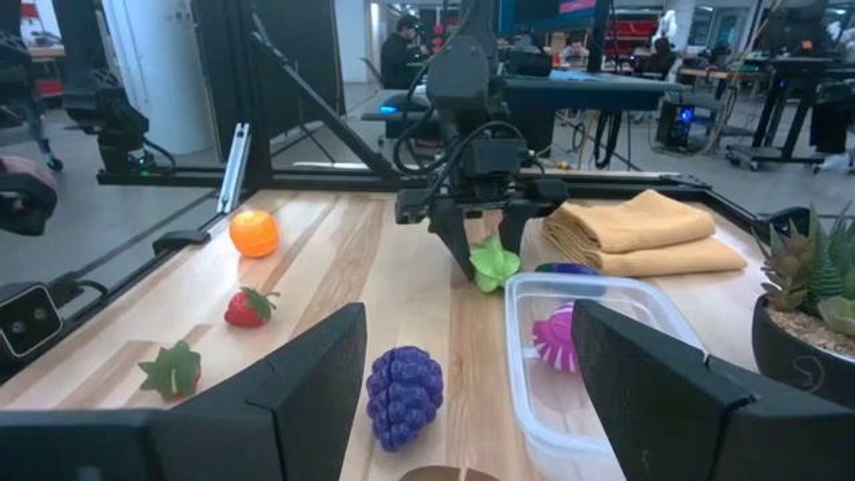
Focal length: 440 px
Someone wants to drag the green vegetable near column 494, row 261 to the cloth near column 639, row 238. Do they drag it right or left in the picture?
(A) left
(B) right
Answer: B
The cloth near column 639, row 238 is the destination. Which way should the orange near column 254, row 231 be pushed: left or right?
(A) left
(B) right
Answer: B
